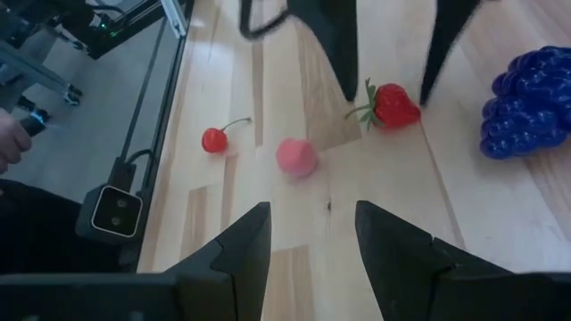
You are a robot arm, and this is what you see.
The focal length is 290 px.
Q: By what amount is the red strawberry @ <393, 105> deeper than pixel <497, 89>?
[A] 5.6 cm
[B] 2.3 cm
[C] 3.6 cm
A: C
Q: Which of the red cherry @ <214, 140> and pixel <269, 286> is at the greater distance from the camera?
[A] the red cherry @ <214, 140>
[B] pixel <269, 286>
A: A
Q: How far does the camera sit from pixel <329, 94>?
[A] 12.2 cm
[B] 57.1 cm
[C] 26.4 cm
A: C
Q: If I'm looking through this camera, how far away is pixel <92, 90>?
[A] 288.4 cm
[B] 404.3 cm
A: A
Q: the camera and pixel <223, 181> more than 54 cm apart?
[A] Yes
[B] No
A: B
